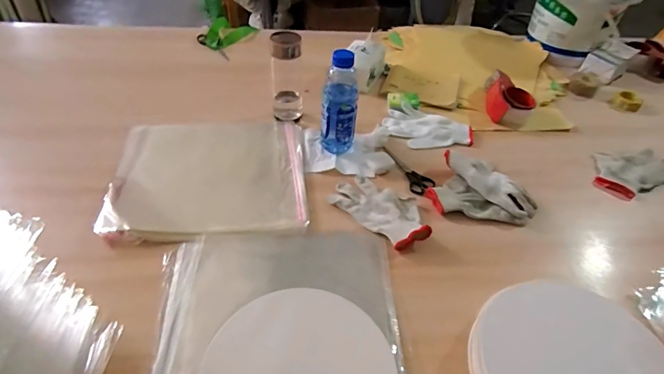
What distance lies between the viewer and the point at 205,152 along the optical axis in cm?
79.5

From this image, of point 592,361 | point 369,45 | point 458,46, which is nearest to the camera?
point 592,361

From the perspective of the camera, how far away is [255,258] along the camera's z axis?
0.623m

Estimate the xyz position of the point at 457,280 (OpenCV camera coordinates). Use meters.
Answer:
(0.193, 0.144, 0.617)

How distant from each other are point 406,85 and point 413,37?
26.8 cm

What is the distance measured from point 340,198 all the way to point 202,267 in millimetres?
263

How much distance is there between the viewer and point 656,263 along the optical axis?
67.7 centimetres

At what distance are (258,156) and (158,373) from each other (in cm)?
42.0

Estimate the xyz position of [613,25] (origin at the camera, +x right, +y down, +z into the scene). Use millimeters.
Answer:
(780, -447, 1109)

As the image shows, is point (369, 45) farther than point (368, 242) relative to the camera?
Yes

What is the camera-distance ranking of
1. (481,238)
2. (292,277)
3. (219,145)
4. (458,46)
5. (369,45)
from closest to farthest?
(292,277)
(481,238)
(219,145)
(369,45)
(458,46)

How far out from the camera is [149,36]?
109.7 centimetres

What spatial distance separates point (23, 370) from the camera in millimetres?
391

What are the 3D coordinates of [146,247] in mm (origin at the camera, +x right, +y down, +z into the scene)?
(-290, 94, 627)

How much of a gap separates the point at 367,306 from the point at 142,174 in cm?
47.7

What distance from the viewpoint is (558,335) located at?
481 millimetres

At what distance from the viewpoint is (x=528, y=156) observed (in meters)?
0.886

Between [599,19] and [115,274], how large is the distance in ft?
4.230

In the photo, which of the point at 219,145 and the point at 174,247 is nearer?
the point at 174,247

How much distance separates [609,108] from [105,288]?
1188mm

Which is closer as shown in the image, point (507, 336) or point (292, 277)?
point (507, 336)

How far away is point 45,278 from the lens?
0.421 m

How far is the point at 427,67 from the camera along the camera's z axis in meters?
1.050
